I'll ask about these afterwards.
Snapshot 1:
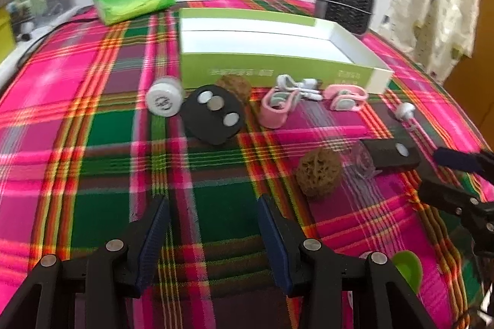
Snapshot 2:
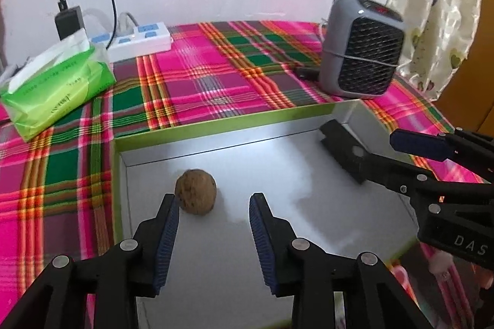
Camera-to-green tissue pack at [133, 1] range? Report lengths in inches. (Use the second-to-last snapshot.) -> roughly 13.0 inches
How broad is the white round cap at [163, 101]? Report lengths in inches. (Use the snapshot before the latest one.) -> roughly 1.1 inches
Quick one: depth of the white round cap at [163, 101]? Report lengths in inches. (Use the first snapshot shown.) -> roughly 6.5 inches
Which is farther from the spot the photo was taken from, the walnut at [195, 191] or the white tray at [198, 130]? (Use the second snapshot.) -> the white tray
